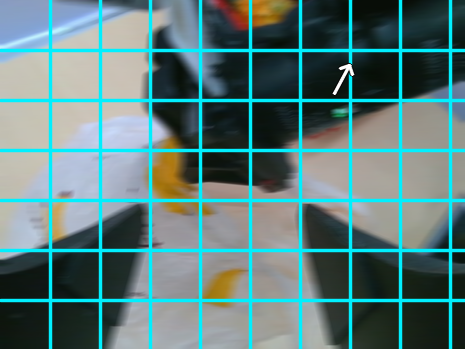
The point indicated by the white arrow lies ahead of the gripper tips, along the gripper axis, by 21 mm.
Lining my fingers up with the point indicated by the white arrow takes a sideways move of 50 mm to the right.
